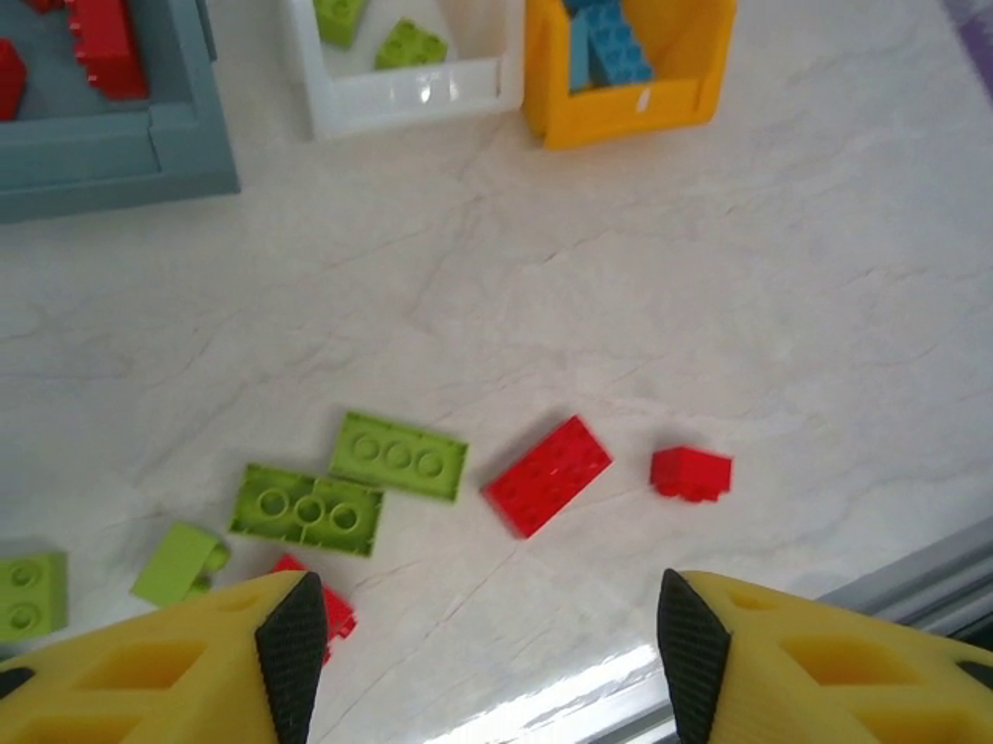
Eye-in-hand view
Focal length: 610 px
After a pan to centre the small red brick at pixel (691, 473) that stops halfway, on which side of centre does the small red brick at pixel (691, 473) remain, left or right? right
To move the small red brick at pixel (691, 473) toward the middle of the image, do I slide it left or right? left
